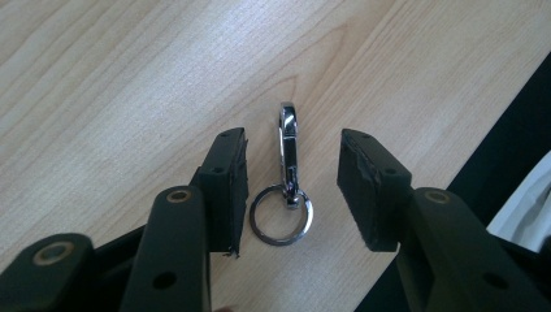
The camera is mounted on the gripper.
For this image, determine the depth of point x=138, y=65. In millimeters, please. Format: JSON -> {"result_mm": 133}
what is distance between point x=387, y=169 and point x=163, y=131
In millimeters, please. Format: JSON -> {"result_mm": 102}
How long would a straight line from point x=235, y=160 to point x=460, y=154 be in millimeters? Format: JSON -> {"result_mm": 134}
depth from camera for point x=303, y=48
In millimeters, please. Format: JSON -> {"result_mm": 146}
I'd like to know which is nearer the camera: point x=387, y=169 or point x=163, y=131. Format: JSON -> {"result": "point x=387, y=169"}
Which is nearer to the camera, would you say: point x=460, y=154 or point x=235, y=160? Format: JSON -> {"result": "point x=235, y=160"}
How far into the scene is point x=446, y=70, counting from the camera in millimeters? Format: JSON -> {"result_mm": 158}
Report the point-to-point distance between point x=138, y=65 and point x=303, y=48. In millimeters, please. Format: JSON -> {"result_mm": 81}
